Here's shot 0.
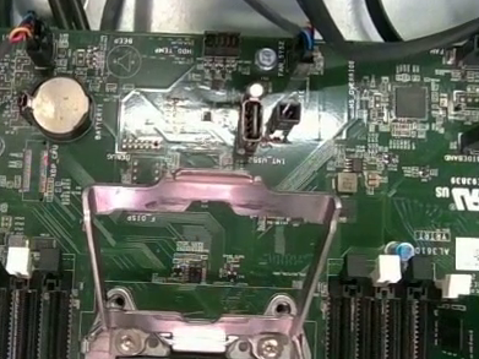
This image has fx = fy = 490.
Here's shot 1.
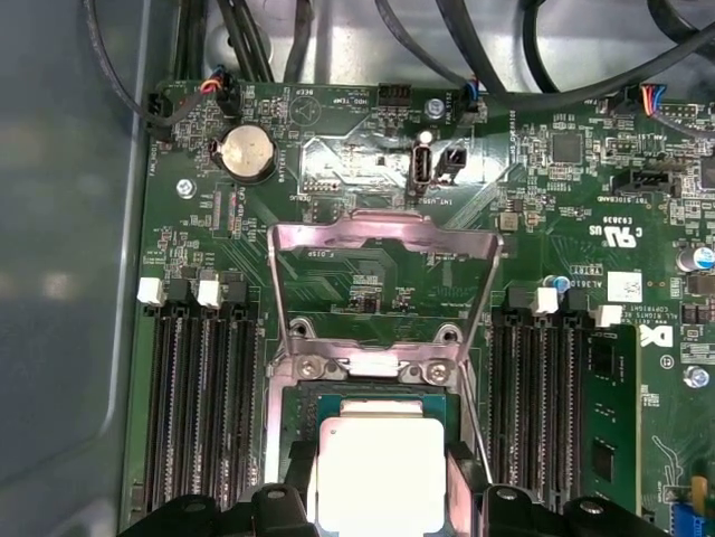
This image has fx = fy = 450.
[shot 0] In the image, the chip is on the right.
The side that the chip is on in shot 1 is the right.
